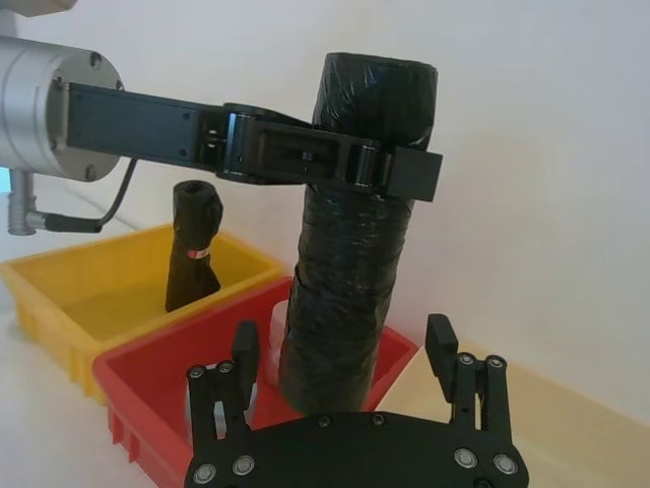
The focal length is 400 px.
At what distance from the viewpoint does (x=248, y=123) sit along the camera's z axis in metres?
0.12

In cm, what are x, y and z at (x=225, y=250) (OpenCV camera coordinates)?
(-13.4, 0.9, 53.0)

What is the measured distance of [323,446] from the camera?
106 millimetres

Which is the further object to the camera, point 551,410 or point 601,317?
point 551,410

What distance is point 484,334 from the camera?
407 mm

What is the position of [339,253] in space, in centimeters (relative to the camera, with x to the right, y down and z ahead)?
(0.5, 0.4, 15.6)

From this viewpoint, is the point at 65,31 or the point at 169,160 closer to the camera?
the point at 169,160

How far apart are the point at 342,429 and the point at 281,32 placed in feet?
1.44

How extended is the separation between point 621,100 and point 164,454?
15.93 inches

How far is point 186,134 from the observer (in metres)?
0.15

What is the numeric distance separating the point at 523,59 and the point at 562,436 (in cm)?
34.8

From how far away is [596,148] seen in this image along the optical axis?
0.32 metres

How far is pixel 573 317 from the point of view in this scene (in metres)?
0.36

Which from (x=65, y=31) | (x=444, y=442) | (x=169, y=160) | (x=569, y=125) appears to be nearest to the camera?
(x=444, y=442)

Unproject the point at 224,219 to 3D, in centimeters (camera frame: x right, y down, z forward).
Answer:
(-14.2, -3.4, 55.6)

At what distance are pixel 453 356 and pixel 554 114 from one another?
265mm

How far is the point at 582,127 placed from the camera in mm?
316

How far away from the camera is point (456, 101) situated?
36.2cm

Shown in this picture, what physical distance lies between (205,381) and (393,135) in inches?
4.34

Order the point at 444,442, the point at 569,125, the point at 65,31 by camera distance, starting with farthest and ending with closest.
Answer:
1. the point at 65,31
2. the point at 569,125
3. the point at 444,442

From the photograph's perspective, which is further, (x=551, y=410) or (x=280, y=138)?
(x=551, y=410)

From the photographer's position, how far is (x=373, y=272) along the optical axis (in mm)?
160
